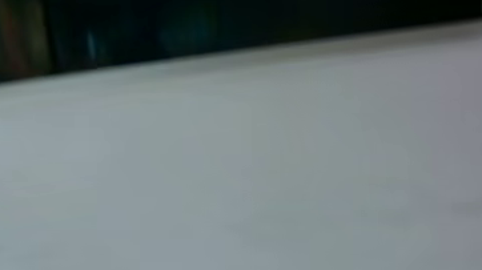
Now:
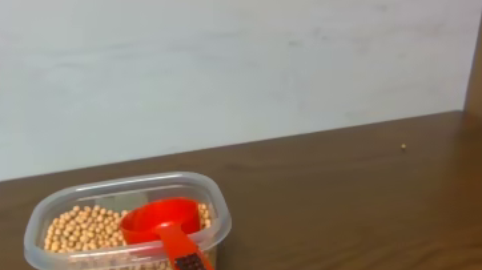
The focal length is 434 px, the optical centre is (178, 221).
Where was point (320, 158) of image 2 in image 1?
out of view
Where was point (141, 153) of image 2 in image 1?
out of view
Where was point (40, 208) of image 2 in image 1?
out of view
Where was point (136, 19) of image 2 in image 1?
[196, 205]
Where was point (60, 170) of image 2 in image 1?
out of view
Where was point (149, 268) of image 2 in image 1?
out of view
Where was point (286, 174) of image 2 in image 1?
out of view
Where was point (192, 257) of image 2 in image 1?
out of view
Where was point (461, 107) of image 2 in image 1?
out of view
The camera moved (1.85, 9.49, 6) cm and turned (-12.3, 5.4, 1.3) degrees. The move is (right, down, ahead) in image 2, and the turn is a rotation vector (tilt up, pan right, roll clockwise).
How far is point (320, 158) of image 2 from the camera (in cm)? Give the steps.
Match in image 1: out of view, so can't triangulate
Depth by eye ≈ 55.6 cm
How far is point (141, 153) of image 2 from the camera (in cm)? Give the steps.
Match in image 1: out of view, so can't triangulate
Depth by eye ≈ 61.0 cm
